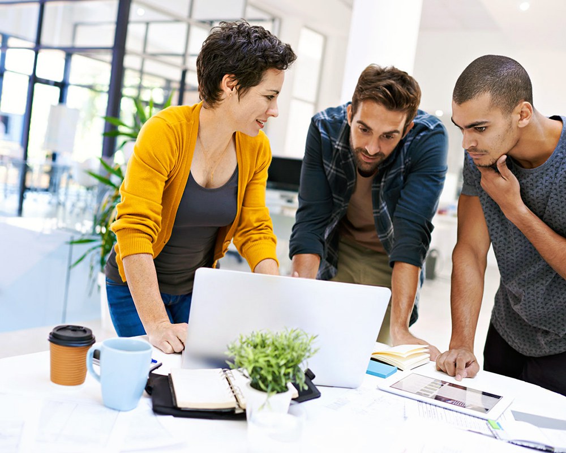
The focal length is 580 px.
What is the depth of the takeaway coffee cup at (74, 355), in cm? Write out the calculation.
Edge pixels: (71, 324), (71, 385)
True size ≈ 11.3 cm
Size in the image = 385 − 324 = 61 px
Distance from the camera = focal length × true size / size in the image = 580 × 11.3 / 61 = 107.4 cm
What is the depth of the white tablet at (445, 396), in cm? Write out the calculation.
Edge pixels: (394, 381), (505, 411)
True size ≈ 25.3 cm
Size in the image = √((505 − 394)² + (411 − 381)²) = 115 px
Distance from the camera = focal length × true size / size in the image = 580 × 25.3 / 115 = 127.6 cm
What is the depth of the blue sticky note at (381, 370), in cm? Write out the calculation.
Edge pixels: (368, 364), (396, 372)
True size ≈ 6.9 cm
Size in the image = √((396 − 368)² + (372 − 364)²) = 29 px
Distance from the camera = focal length × true size / size in the image = 580 × 6.9 / 29 = 138.0 cm
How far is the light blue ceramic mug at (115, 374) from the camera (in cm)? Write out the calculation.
Edge pixels: (119, 337), (119, 411)
True size ≈ 12.8 cm
Size in the image = 411 − 337 = 74 px
Distance from the camera = focal length × true size / size in the image = 580 × 12.8 / 74 = 100.3 cm
